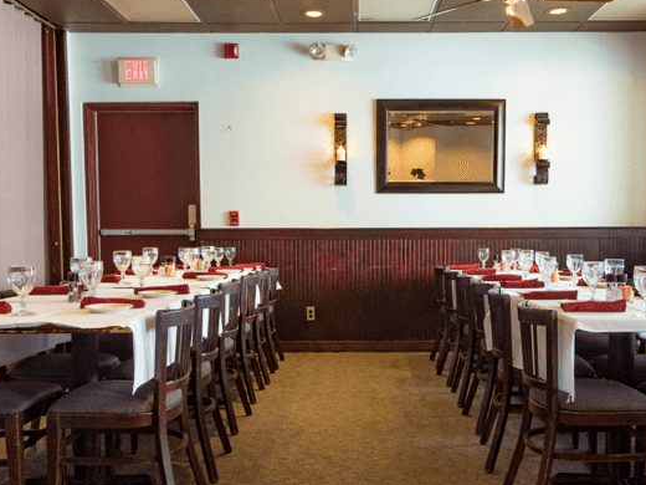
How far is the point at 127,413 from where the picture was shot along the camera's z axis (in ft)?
8.29

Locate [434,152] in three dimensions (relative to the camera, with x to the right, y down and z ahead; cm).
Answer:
(112, -89, 671)

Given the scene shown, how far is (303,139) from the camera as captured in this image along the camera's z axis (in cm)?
678

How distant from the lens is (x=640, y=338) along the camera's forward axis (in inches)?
162

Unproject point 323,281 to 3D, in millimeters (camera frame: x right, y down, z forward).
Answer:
(20, 399, 6760)

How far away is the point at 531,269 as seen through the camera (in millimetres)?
4983

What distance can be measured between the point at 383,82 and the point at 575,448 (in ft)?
14.3

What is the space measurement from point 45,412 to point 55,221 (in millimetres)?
4084

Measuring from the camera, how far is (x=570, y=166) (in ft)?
21.8

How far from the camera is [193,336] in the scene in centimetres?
293

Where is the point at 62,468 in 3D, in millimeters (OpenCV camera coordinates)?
(-1055, 924, 2801)

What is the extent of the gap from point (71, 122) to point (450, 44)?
3786 millimetres

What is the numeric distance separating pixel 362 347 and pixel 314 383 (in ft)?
4.97

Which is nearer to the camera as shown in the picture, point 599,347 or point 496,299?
point 496,299

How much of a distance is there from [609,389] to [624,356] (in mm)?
509

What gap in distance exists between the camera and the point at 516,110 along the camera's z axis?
664 centimetres

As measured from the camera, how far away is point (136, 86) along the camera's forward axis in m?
6.84

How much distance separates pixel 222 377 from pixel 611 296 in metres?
2.03

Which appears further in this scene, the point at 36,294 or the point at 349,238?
the point at 349,238

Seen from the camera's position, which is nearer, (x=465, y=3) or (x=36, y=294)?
(x=36, y=294)

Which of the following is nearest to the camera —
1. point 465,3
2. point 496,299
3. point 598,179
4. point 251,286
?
point 496,299

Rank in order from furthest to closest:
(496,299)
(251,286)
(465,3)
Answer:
(465,3) > (251,286) > (496,299)

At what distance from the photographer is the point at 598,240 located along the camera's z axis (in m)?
6.64
